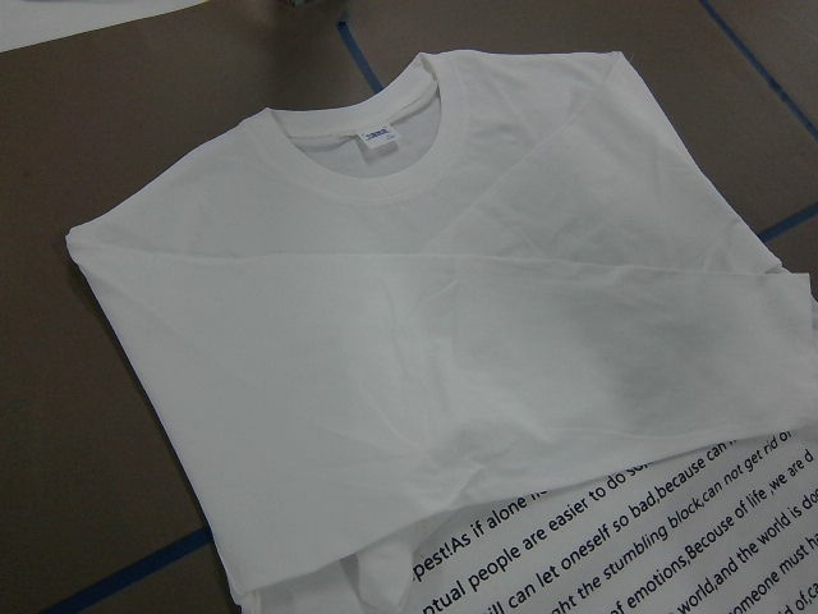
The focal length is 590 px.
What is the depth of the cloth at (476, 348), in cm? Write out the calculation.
Real span ≈ 33.8 cm
Edge pixels: (364, 101), (541, 490)
Apparent span = √((541 - 364)² + (490 - 101)²) = 427 px
Depth = focal length × real span / apparent span = 590 × 33.8 / 427 = 46.7 cm
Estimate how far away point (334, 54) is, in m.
0.52
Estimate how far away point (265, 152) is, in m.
0.46
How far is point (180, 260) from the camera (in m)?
0.42
